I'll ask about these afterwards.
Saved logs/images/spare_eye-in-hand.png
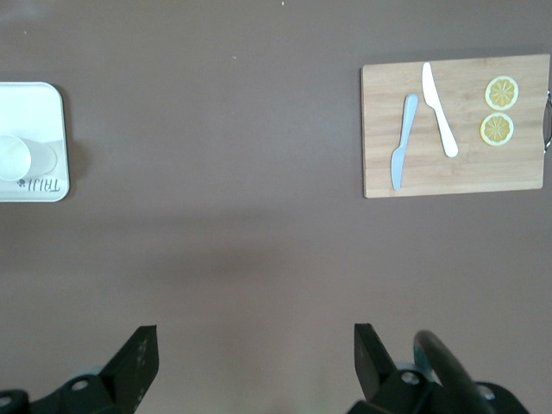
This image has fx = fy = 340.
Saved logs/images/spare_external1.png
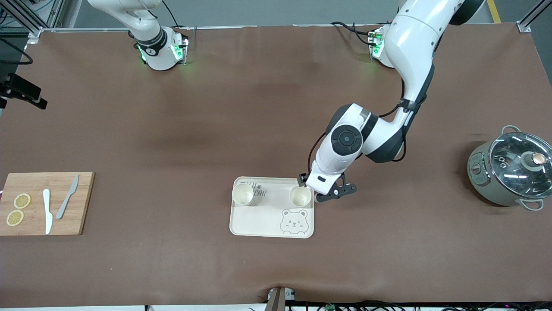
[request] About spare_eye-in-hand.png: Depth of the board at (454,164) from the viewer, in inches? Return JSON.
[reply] {"value_in": 24.3}
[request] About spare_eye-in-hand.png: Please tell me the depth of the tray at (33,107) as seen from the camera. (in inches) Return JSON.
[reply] {"value_in": 24.3}
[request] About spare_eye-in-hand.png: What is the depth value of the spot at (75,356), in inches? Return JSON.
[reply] {"value_in": 27.1}
